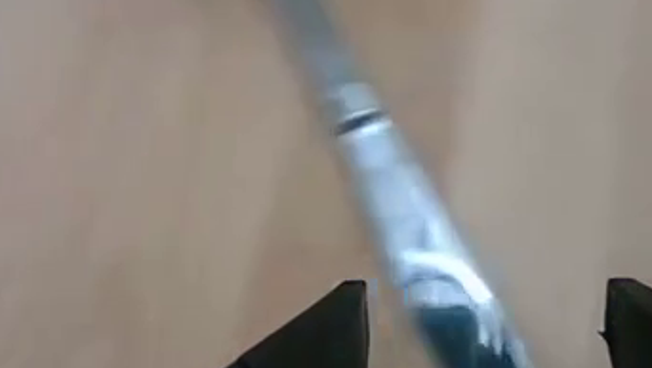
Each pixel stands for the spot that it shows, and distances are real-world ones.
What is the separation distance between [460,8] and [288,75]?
5.7cm

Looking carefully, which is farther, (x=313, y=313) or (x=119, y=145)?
(x=119, y=145)

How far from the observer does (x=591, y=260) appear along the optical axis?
0.162 m

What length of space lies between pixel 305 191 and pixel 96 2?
0.288ft

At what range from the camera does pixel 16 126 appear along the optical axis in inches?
7.41

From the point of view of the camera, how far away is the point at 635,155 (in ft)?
0.557

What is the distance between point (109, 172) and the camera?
0.182 m

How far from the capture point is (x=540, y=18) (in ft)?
0.608

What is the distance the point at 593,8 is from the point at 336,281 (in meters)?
0.117

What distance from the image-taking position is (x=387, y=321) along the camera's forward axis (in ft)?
0.533

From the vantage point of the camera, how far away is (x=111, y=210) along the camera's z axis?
0.178 m

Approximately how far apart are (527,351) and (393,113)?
7.7cm

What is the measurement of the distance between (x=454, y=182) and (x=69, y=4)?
0.127 m

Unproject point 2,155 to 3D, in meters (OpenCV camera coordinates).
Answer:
(-0.088, -0.008, 0.186)

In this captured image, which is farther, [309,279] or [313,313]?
[309,279]

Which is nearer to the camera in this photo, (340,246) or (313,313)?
(313,313)

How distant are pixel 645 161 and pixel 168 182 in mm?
137

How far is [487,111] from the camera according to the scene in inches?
7.00

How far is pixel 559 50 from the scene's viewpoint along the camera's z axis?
7.15 inches

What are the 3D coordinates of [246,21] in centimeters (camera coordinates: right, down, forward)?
(-2.3, -4.9, 19.3)

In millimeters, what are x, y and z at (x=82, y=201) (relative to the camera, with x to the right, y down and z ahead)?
(-65, 5, 180)
